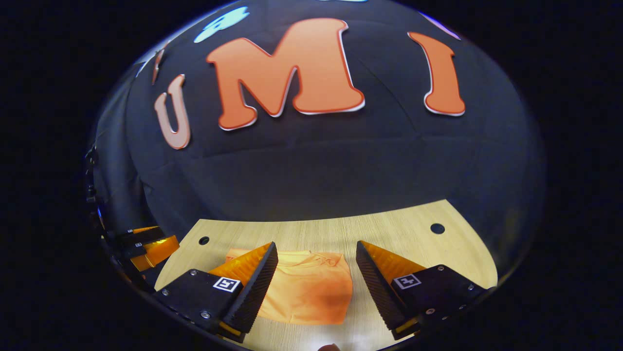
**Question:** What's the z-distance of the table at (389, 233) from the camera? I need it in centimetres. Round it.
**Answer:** 39 cm

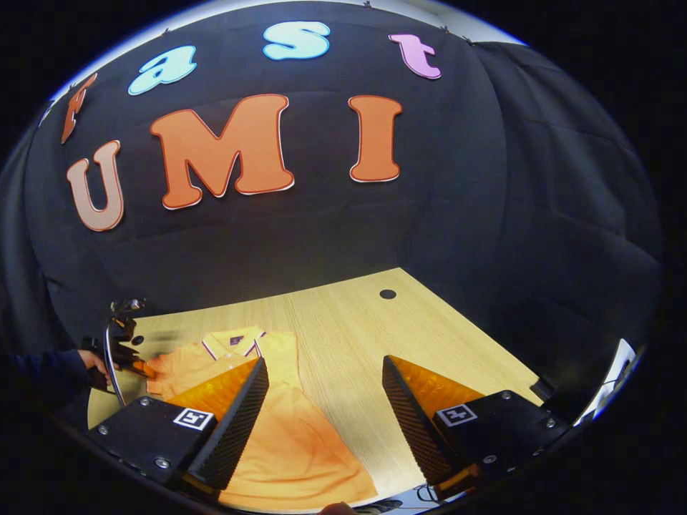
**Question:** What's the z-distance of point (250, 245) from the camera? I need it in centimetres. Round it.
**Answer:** 61 cm

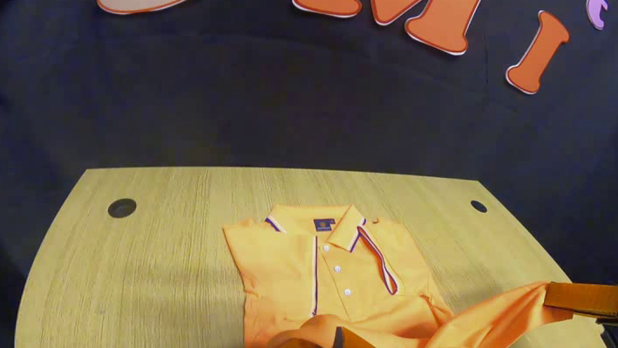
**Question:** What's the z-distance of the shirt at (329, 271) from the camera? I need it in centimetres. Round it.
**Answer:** 40 cm

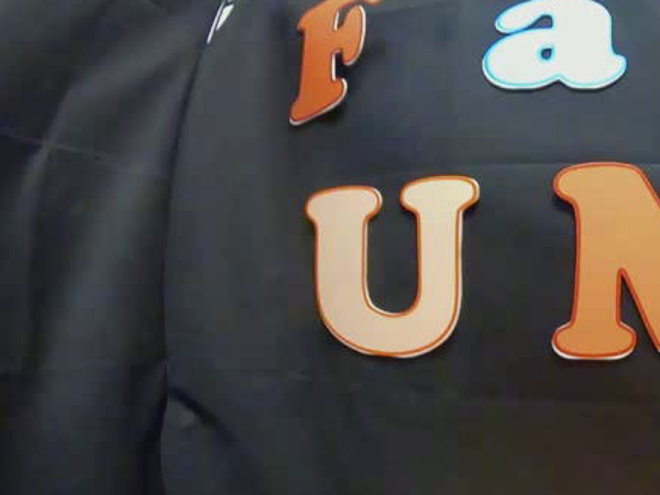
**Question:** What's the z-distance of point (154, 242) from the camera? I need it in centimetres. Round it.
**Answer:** 99 cm

